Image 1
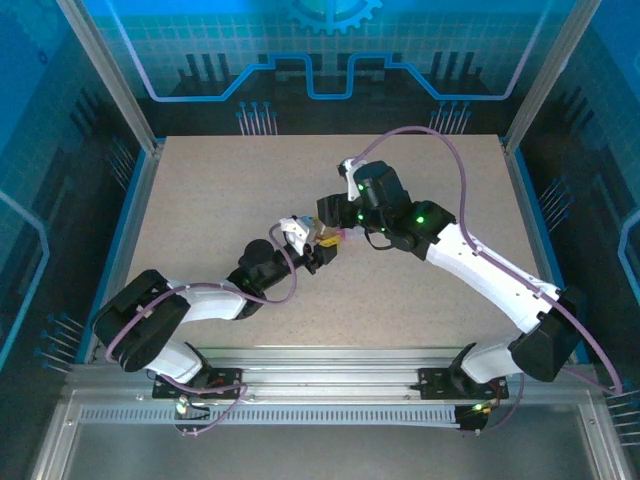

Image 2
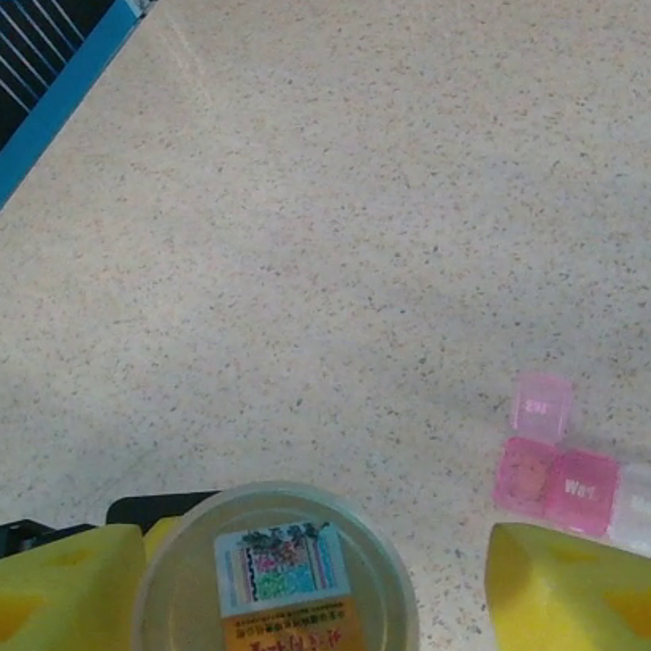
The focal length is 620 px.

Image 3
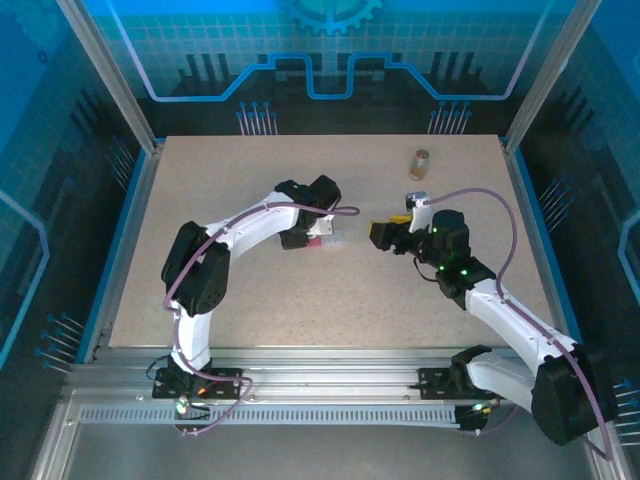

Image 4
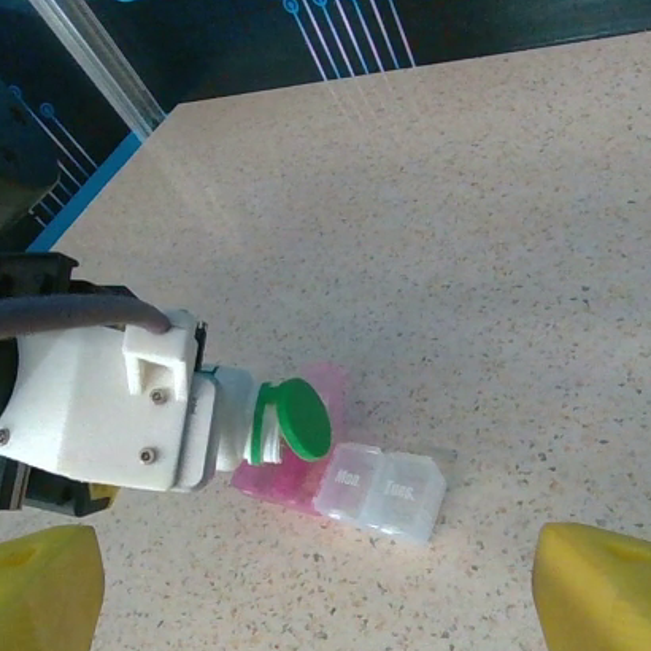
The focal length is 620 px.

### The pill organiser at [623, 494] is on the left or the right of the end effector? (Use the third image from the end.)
Right

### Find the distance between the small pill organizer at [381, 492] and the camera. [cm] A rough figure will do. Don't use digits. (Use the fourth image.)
Thirty centimetres

